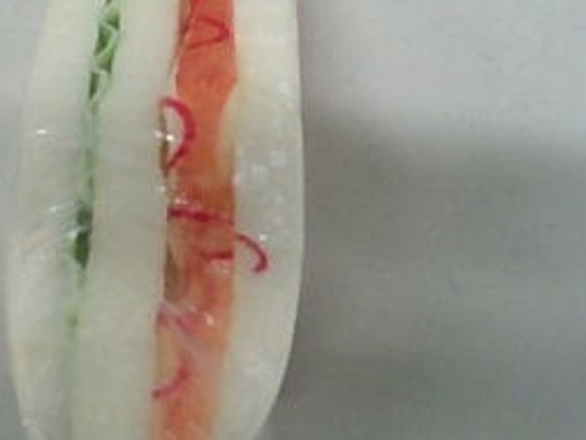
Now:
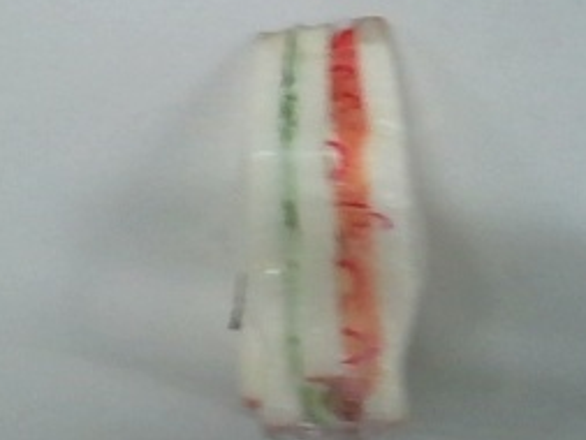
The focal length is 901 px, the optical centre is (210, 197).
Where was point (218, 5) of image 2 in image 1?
out of view
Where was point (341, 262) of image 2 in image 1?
[166, 303]
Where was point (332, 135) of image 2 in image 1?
[159, 82]
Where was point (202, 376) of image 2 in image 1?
[14, 433]
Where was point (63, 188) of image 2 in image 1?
out of view
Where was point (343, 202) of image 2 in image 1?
[172, 197]
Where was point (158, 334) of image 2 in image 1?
out of view
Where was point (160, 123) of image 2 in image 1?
out of view
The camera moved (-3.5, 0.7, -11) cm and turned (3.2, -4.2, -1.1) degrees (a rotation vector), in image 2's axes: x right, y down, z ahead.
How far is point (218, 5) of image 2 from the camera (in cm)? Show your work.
Same point in image 1: out of view, so can't triangulate
Depth by eye ≈ 33.0 cm
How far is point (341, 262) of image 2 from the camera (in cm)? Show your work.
Same point in image 1: (166, 303)
Lens distortion: small
With the camera's turn undone = (166, 303) rotated by (-3.2, 4.2, 1.1) degrees = (229, 354)
Parallax in x = 229 - 341 = -112 px
Pixels from centre = 229 - 210 = 19 px
Depth = (focal length × move right - pixels from centre × move ahead) / parallax = (901 × (-3.5) - 19 × (-11)) / (-112) = (-3153.5 - (-209)) / (-112) = -2944.5 / (-112) = 26.3 cm
